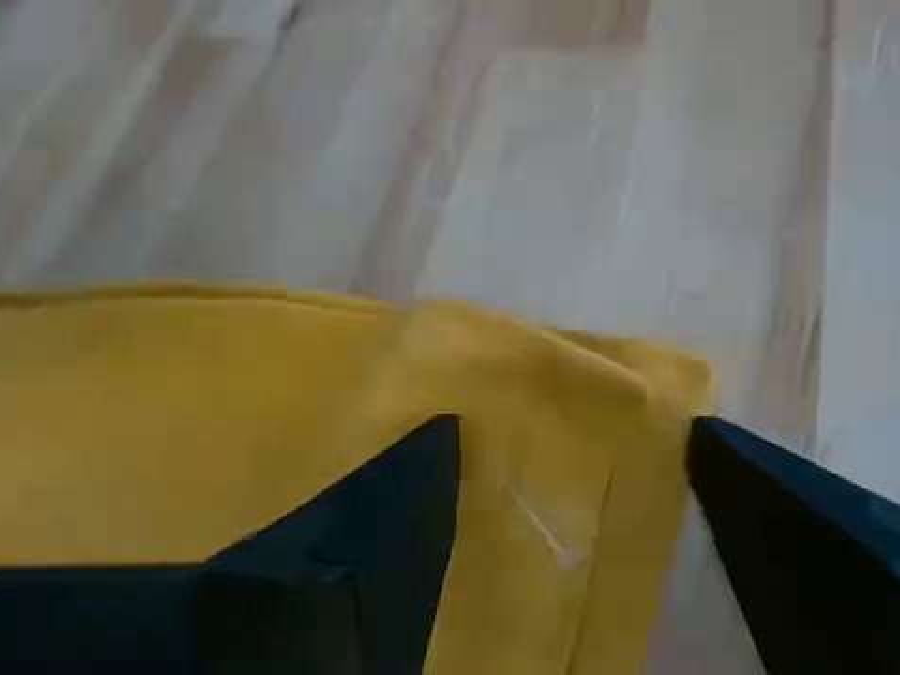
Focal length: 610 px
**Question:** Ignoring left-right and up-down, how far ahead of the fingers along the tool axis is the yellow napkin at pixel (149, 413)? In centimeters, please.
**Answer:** approximately 2.1 centimeters

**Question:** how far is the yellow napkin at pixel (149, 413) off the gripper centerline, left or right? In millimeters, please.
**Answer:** 92 millimeters to the left

